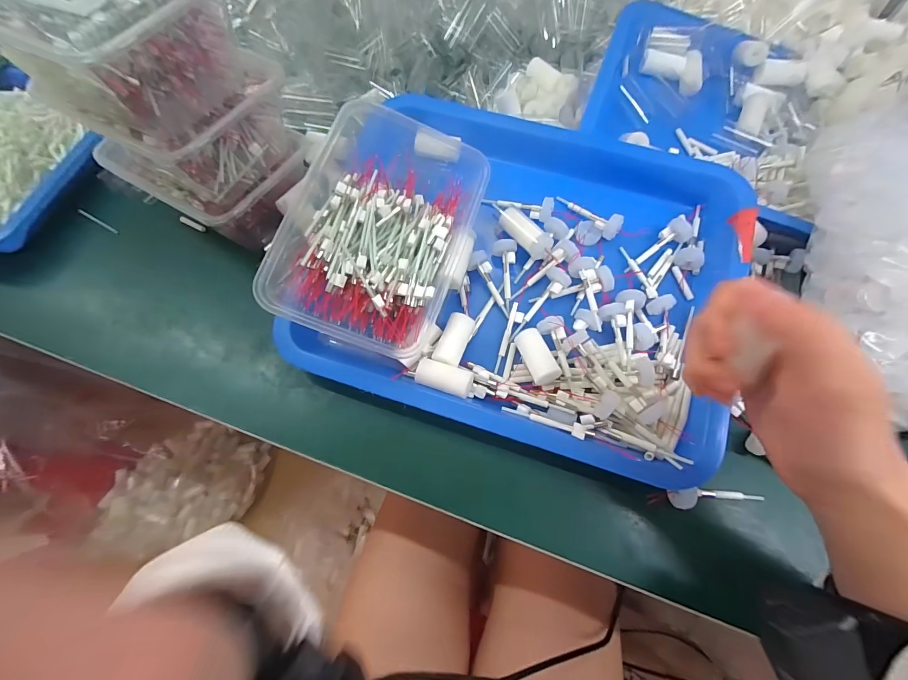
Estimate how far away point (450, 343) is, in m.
0.288
